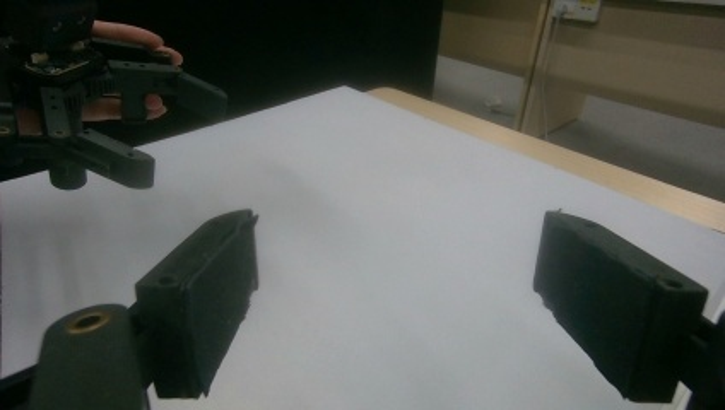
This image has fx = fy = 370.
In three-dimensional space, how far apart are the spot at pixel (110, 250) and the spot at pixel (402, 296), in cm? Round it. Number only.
26
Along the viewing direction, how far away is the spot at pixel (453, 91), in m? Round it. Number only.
2.40
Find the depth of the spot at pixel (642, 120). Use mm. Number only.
2022
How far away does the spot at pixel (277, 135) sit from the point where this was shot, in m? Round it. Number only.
0.51
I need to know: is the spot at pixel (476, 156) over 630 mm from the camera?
No.
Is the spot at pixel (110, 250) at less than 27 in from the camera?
Yes.
